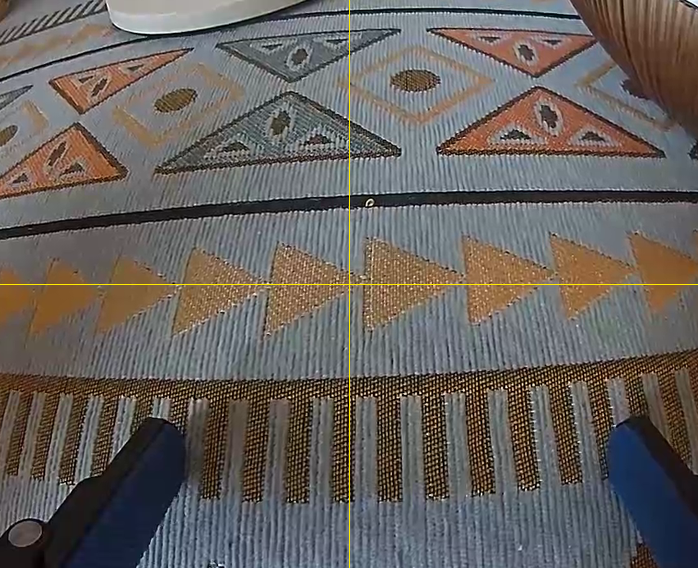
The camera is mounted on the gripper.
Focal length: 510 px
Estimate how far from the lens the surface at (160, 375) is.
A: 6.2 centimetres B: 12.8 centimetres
B
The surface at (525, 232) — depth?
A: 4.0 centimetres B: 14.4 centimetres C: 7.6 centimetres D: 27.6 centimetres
B
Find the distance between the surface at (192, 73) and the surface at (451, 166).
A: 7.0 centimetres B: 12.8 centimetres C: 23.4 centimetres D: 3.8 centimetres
B
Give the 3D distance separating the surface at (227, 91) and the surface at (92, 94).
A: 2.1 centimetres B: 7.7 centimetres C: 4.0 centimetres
B
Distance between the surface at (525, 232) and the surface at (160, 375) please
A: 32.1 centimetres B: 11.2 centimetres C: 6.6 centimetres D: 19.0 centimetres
B
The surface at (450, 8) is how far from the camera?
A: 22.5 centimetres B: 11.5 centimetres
A
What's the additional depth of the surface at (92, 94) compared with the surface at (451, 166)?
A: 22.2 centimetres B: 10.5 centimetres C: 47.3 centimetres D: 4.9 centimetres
D
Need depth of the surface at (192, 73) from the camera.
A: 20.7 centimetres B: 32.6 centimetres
A
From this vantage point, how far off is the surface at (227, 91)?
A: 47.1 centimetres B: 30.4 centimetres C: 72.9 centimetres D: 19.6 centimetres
D
